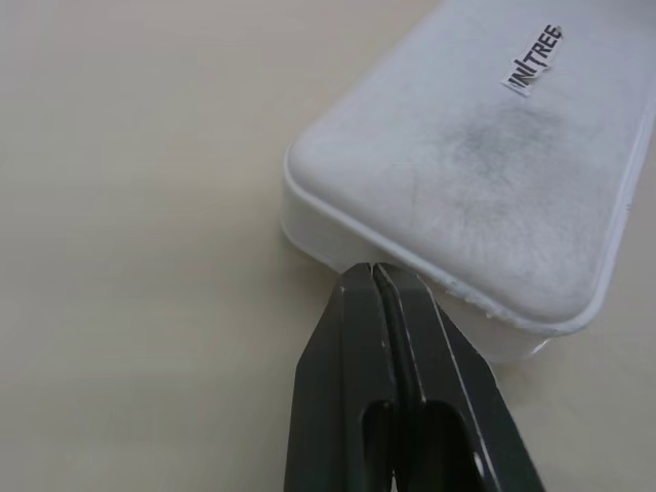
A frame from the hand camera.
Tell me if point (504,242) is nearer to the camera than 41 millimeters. no
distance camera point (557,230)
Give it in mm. 96 millimeters
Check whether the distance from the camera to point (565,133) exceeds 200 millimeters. no
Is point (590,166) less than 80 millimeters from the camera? no
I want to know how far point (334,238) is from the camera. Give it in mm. 101 millimeters
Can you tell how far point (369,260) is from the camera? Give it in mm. 100 millimeters
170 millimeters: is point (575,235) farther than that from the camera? no
